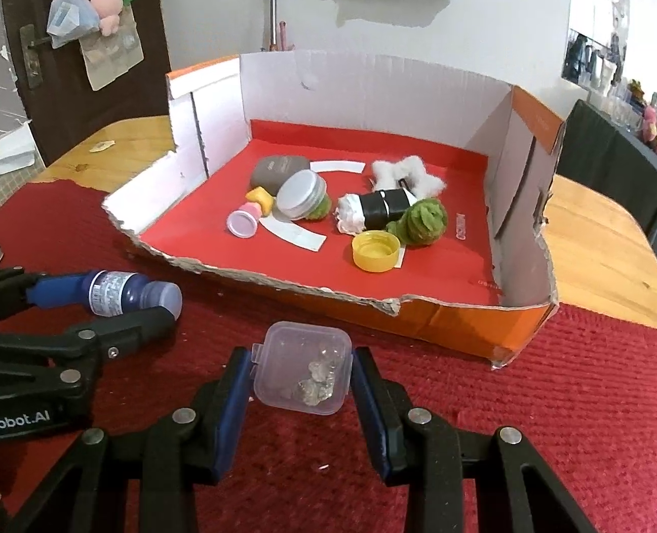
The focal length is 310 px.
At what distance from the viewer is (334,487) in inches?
4.36

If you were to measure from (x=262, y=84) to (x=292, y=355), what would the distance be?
0.957ft

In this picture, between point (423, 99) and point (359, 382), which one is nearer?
point (359, 382)

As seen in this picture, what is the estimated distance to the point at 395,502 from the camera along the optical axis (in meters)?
0.10

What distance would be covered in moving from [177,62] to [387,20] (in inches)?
40.81

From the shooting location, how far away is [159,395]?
0.14 meters

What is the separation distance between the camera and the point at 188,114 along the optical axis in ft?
0.76

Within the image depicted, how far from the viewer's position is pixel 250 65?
0.892ft

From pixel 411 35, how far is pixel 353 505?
1.29 meters

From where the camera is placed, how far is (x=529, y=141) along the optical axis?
0.17 meters

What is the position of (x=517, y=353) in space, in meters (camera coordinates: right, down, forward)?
(0.102, 0.045, 0.140)

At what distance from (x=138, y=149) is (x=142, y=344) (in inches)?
15.11

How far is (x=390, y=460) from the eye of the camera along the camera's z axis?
0.06m

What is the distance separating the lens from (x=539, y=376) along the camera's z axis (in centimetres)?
14.4

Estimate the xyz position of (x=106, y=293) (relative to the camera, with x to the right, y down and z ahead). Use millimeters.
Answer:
(-112, 13, 129)

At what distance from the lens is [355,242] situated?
0.20 metres

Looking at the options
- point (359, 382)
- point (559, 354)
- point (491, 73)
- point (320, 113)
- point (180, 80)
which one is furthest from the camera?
point (491, 73)

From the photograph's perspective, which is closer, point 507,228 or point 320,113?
point 507,228

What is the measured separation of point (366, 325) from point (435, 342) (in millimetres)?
38

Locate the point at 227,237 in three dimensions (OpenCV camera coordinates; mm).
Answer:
(-72, -21, 214)

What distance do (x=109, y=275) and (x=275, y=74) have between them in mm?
256

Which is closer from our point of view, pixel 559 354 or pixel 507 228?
pixel 559 354

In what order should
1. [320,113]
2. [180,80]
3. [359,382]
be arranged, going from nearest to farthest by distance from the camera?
[359,382], [180,80], [320,113]
